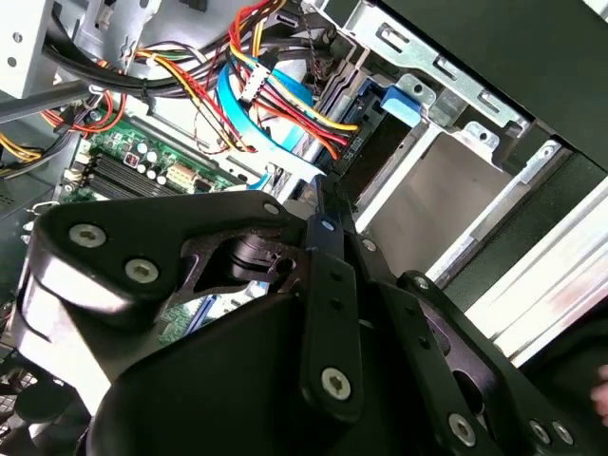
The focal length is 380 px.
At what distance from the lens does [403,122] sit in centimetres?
15.6

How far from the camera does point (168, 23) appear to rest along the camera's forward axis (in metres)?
0.278

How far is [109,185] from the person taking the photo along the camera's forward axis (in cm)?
31.6

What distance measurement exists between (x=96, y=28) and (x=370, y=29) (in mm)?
188

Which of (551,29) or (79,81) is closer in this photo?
(551,29)

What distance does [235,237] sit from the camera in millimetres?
104

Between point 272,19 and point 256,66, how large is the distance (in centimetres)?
10.3

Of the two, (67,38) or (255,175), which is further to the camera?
(255,175)

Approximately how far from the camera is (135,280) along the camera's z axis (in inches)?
2.65

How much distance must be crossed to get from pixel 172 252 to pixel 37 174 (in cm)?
33.3

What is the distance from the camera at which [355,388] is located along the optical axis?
0.066m

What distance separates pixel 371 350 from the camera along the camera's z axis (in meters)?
0.089

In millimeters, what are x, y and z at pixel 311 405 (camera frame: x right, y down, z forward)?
(1, 29, 60)

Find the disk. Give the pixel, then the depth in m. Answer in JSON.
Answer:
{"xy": [380, 142], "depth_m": 0.166}

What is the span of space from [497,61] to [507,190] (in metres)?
0.055

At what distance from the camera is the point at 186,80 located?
8.99 inches

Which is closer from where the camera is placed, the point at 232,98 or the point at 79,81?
the point at 232,98

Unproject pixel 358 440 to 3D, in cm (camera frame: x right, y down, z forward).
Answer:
(1.0, 3.8, 6.6)
